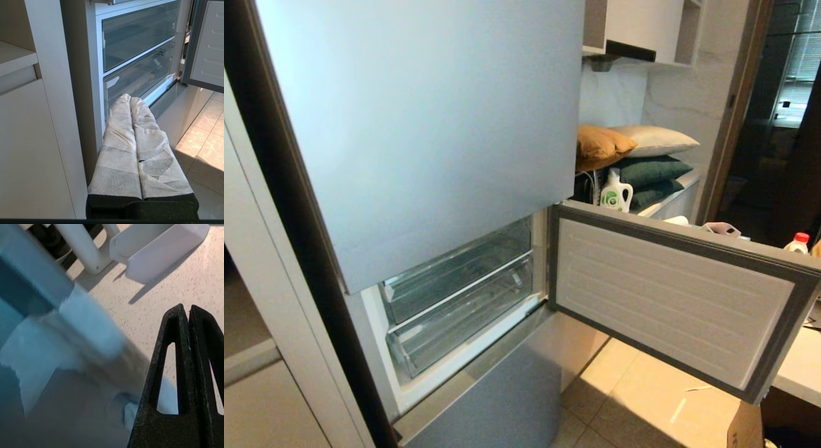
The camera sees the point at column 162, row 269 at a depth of 0.528 m.
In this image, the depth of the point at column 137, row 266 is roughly 0.511 m.
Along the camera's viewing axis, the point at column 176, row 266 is 0.518 m out.
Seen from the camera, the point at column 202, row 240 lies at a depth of 0.513 m.
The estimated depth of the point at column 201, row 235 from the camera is 0.511 m.
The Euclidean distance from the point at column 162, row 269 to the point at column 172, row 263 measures 0.019 m.
